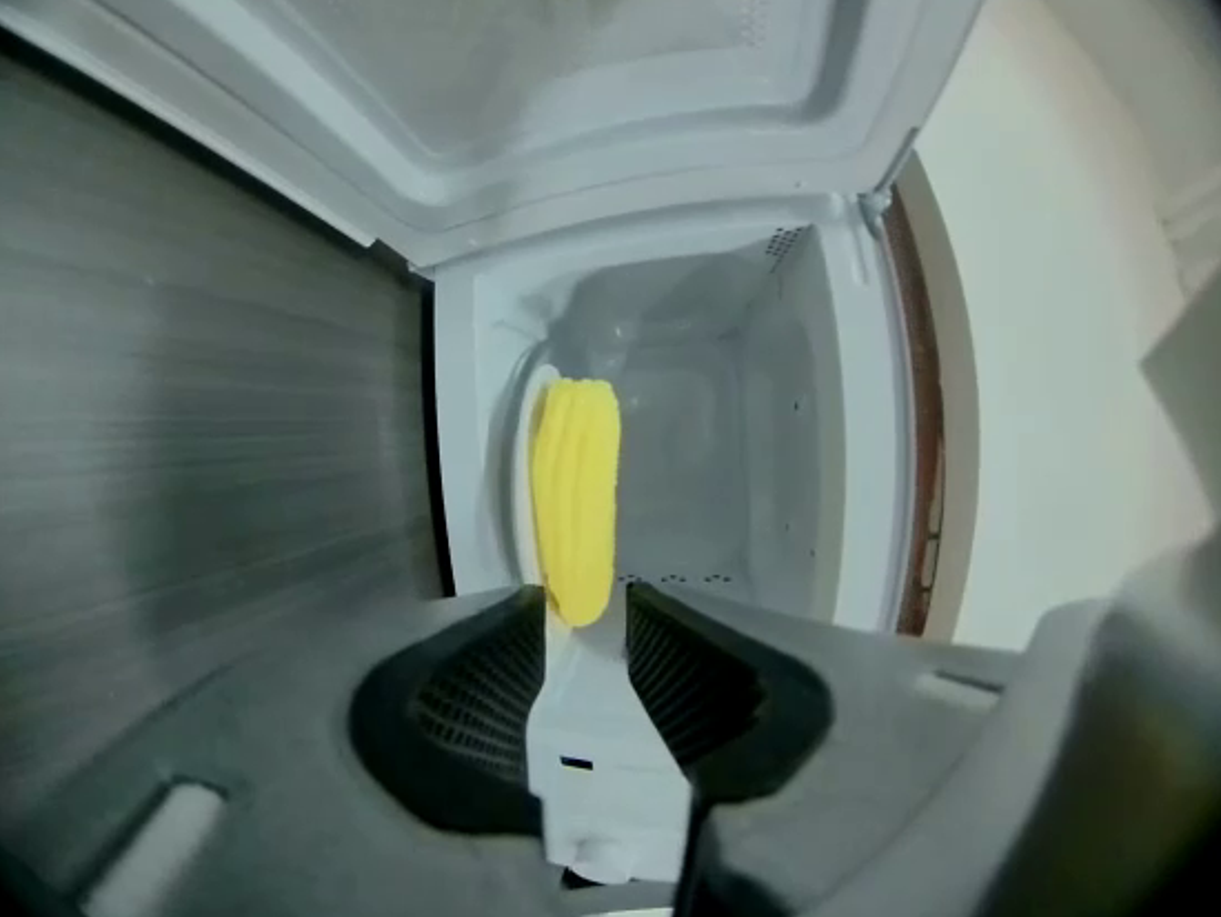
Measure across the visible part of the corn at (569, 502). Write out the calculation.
Actual span ≈ 5.0 cm
Edge pixels: (531, 502), (616, 502)
Apparent span = 616 - 531 = 85 px
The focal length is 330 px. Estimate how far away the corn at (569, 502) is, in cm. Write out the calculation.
Depth = focal length × actual span / apparent span = 330 × 5.0 / 85 = 19.4 cm
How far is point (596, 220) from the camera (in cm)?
14.2
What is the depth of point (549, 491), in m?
0.182
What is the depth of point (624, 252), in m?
0.164
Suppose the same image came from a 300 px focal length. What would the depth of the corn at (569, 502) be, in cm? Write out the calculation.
Depth = focal length × actual span / apparent span = 300 × 5.0 / 85 = 17.6 cm
